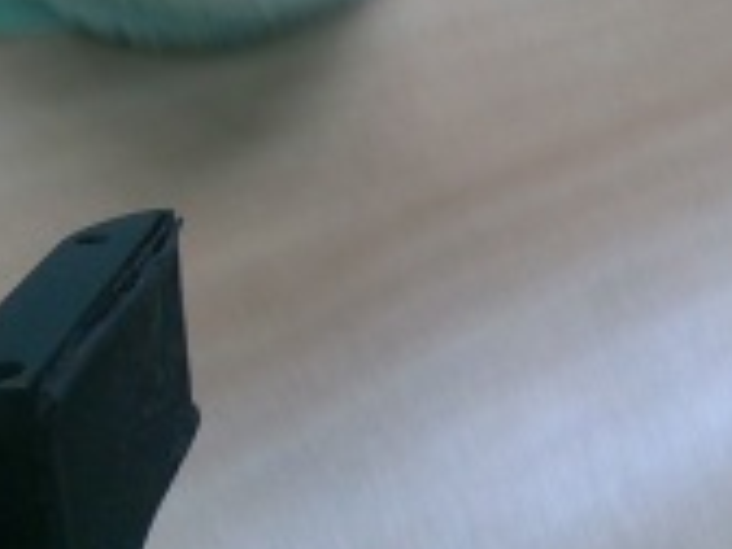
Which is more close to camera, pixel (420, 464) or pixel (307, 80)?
Pixel (420, 464)
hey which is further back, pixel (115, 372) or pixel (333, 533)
Pixel (333, 533)
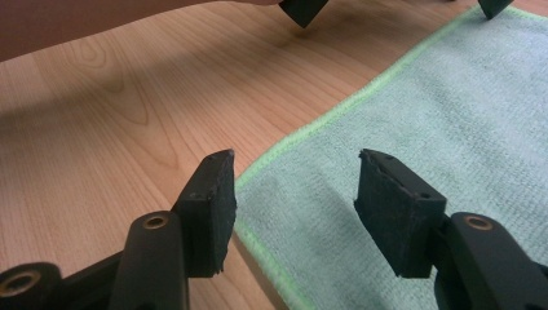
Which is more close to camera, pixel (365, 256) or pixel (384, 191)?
Pixel (384, 191)
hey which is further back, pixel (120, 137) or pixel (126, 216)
Pixel (120, 137)
